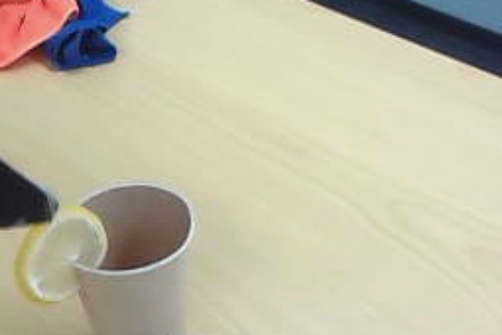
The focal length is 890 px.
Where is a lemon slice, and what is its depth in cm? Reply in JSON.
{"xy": [71, 239], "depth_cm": 47.6}
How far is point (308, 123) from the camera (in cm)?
72.3
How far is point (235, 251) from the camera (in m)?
0.605
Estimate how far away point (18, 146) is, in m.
0.716
